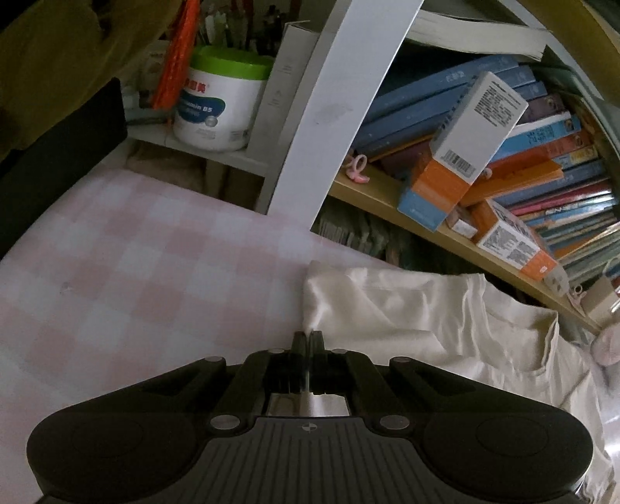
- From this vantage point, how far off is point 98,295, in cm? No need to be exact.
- Somewhere near 14 cm.
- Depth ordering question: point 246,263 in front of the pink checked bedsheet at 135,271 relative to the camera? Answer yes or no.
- No.
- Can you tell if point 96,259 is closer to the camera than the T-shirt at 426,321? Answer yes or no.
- Yes.
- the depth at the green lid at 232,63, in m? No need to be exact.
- 0.20 m, roughly.
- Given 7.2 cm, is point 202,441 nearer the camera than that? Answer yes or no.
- Yes.
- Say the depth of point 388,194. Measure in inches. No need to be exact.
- I'd estimate 10 in.
